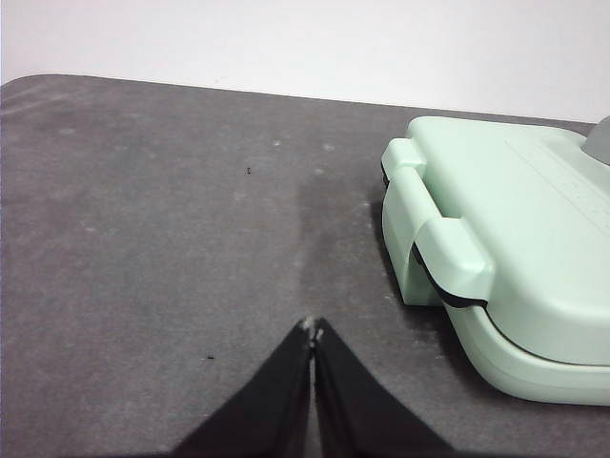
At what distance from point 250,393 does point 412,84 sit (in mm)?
692

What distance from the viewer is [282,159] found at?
0.487 m

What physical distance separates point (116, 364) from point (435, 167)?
0.793 ft

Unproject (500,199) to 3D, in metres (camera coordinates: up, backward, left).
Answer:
(0.018, -0.267, -0.116)

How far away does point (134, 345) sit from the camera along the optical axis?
25.4 centimetres

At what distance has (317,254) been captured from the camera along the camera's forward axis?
0.346m

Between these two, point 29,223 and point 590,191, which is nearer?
point 590,191

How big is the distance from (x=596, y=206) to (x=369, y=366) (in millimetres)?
171

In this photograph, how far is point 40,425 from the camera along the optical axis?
0.209 m

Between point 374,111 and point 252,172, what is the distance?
29.1 cm

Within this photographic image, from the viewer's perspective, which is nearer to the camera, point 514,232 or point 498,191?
point 514,232

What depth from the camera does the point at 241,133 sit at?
0.540m

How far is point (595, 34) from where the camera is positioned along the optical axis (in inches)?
26.41

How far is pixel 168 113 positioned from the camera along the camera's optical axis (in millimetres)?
571

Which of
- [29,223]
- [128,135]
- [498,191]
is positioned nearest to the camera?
[498,191]

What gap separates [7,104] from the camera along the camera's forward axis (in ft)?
1.772

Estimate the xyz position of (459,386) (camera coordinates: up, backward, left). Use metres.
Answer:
(-0.092, -0.253, -0.086)

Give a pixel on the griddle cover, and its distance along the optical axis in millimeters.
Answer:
[515,219], 248 millimeters
